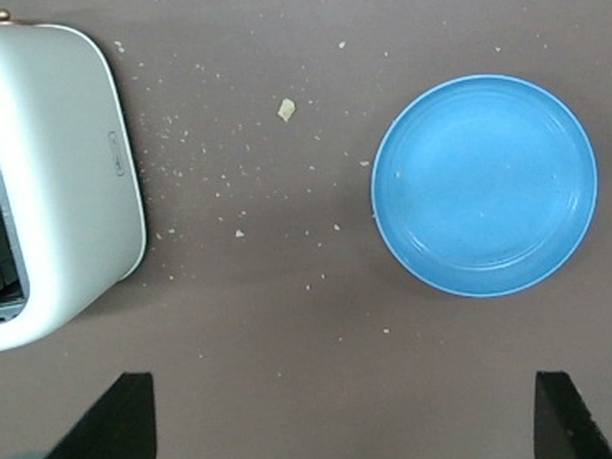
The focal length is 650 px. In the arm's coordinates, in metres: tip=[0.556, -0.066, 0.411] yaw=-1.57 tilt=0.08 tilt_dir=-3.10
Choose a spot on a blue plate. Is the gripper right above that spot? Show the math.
Blue plate: pixel (484, 175)
Going straight down, the gripper lands at: (374, 134)
Error right in the picture ≈ 0.098 m
Error up in the picture ≈ -0.040 m
Picture right, in the arm's axes = (cos(yaw), sin(yaw)) = (cos(-1.57), sin(-1.57)) = (0.001, -1.000)
Picture up, in the arm's axes = (-sin(yaw), cos(yaw)) = (1.000, 0.001)
Move = error right × picture right + error up × picture up = 0.098 × (0.001, -1.000) + (-0.040) × (1.000, 0.001) = (-0.040, -0.098) m
Goal = tip + move = (0.556, -0.066) + (-0.040, -0.098) = (0.516, -0.164) m
Length of the move = √((-0.040)² + (-0.098)²) = 0.106 m
Lined up (within 0.02 m)? 0.106 ≥ 0.02, so no
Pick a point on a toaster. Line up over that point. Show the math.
Toaster: pixel (7, 105)
Going straight down, the gripper lands at: (374, 134)
Error right in the picture ≈ -0.232 m
Error up in the picture ≈ 0.049 m
Picture right, in the arm's axes = (cos(yaw), sin(yaw)) = (cos(-1.57), sin(-1.57)) = (0.001, -1.000)
Picture up, in the arm's axes = (-sin(yaw), cos(yaw)) = (1.000, 0.001)
Move = error right × picture right + error up × picture up = -0.232 × (0.001, -1.000) + 0.049 × (1.000, 0.001) = (0.049, 0.232) m
Goal = tip + move = (0.556, -0.066) + (0.049, 0.232) = (0.605, 0.166) m
Length of the move = √(0.049² + 0.232²) = 0.237 m
Lined up before the move (within 0.02 m)? 0.237 ≥ 0.02, so no
